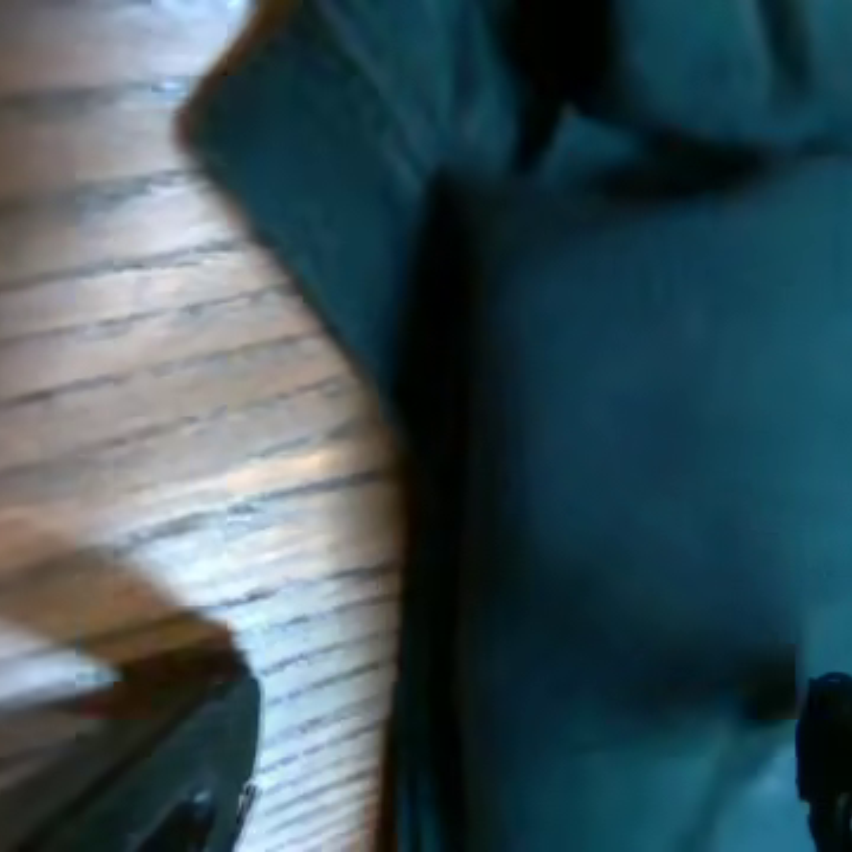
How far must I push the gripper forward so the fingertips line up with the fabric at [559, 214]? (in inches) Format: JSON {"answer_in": 0.8}
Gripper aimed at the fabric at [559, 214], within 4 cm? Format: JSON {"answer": false}
